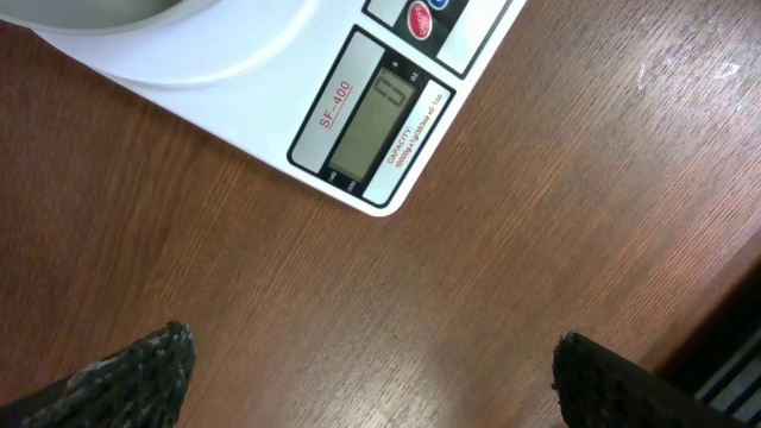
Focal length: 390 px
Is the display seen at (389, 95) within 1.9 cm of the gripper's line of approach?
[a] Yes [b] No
[b]
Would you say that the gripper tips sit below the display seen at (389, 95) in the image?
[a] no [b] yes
[b]
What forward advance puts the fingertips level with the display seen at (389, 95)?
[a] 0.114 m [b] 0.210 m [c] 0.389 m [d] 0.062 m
[a]
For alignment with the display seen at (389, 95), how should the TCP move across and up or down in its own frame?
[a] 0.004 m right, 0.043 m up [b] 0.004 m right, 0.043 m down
[a]
